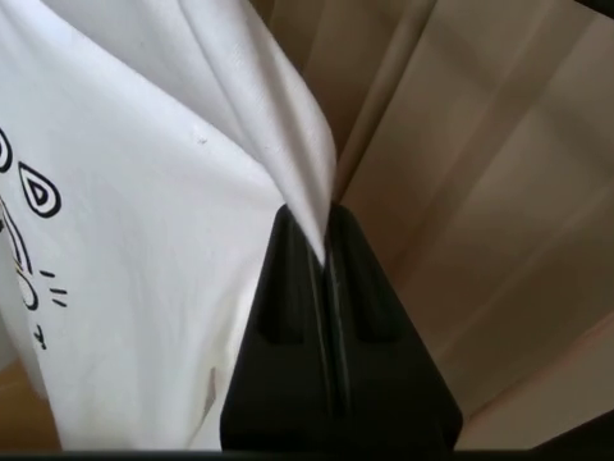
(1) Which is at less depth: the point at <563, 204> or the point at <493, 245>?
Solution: The point at <563, 204>.
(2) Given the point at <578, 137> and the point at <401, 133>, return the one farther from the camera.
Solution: The point at <401, 133>.
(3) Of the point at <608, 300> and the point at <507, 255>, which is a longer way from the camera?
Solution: The point at <507, 255>.
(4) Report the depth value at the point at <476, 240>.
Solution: 24.9 in.
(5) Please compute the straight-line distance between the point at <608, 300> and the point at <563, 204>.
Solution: 5.0 in.
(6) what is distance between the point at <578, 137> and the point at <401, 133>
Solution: 9.7 in.
